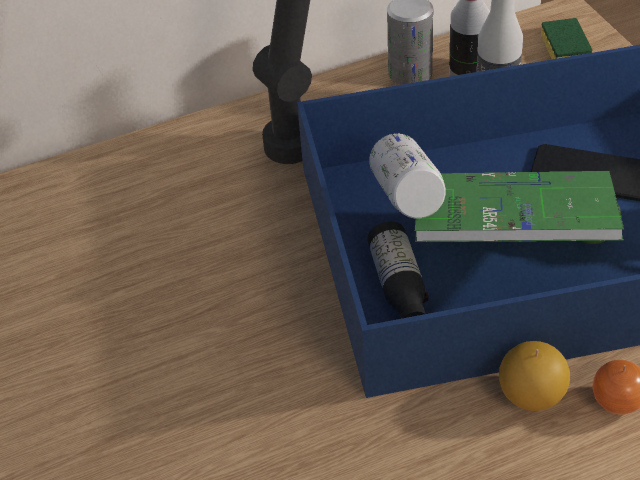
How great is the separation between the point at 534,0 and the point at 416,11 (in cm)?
43.4

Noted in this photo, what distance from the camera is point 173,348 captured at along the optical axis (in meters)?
1.39

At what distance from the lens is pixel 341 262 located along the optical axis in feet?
4.33

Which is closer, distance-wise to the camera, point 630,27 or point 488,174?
point 488,174

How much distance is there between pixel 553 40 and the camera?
68.16 inches

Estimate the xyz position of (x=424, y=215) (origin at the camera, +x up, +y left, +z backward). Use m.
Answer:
(0.029, -0.122, -1.351)

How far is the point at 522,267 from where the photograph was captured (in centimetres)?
144.2

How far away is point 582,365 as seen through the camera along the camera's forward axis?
1.33 m

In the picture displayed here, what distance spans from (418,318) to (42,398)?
455 mm

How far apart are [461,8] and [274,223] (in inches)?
16.33

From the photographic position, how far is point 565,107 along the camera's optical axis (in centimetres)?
160.0

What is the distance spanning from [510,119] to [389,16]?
0.23 metres

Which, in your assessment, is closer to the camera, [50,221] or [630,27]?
[50,221]

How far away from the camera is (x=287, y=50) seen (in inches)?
58.75

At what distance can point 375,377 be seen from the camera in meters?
1.30

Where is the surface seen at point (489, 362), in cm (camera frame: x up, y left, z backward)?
(-14.0, -19.4, -131.7)

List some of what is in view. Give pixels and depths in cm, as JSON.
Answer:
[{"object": "jar", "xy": [407, 176], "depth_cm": 133.0}, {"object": "sponge", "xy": [564, 38], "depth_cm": 173.3}]

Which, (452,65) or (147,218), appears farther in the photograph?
(452,65)
